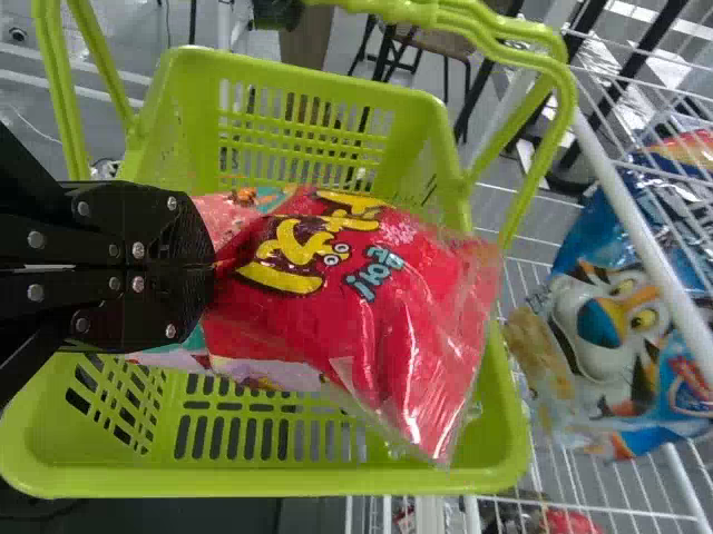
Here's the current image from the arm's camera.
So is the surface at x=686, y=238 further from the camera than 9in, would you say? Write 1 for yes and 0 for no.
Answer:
1
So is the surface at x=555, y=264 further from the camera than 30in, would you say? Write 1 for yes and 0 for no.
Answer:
0
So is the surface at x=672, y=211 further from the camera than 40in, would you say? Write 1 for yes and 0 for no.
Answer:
0
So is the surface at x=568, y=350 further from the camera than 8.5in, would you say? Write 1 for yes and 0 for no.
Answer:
1
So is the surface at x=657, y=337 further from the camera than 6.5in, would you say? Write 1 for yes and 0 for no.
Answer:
1
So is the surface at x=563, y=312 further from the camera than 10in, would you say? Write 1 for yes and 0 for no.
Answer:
1
